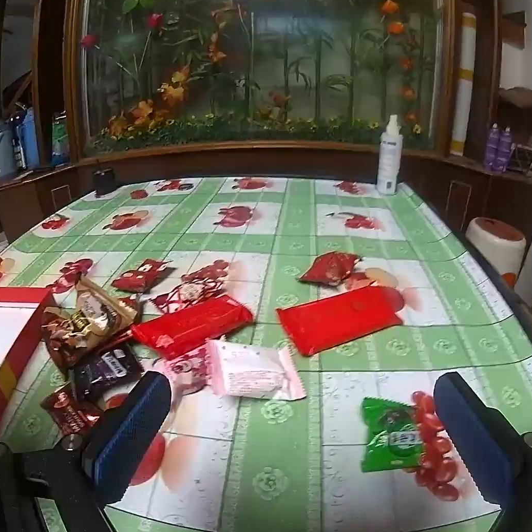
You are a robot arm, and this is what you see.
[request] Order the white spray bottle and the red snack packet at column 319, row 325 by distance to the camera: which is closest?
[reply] the red snack packet
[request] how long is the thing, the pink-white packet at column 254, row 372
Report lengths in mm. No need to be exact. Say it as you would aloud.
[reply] sixty-eight millimetres
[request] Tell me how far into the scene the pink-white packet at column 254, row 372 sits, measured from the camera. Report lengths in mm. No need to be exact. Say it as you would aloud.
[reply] two hundred eighteen millimetres
